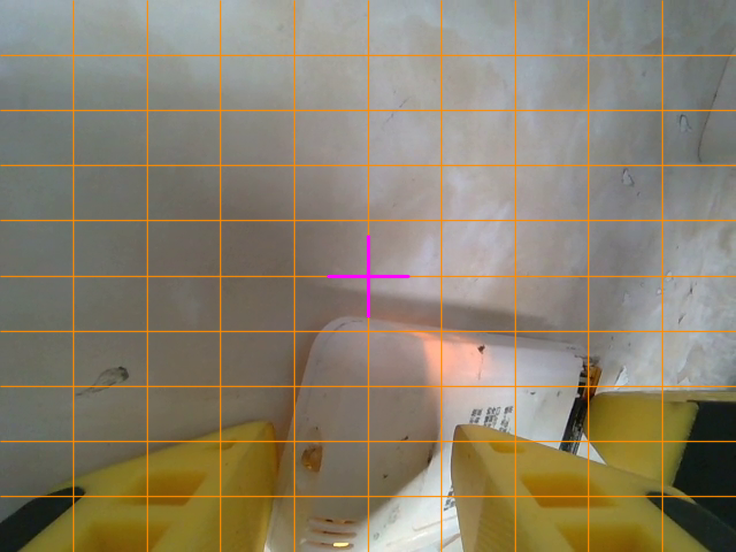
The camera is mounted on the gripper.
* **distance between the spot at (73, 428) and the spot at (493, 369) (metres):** 0.08
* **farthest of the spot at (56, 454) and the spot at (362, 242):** spot at (362, 242)
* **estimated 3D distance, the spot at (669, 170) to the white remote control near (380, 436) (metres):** 0.18
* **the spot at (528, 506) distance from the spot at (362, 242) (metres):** 0.06
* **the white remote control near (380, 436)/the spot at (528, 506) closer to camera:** spot at (528, 506)
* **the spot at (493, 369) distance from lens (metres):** 0.11
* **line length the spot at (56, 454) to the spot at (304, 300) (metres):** 0.05
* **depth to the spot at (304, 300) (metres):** 0.09
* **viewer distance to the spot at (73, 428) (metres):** 0.07
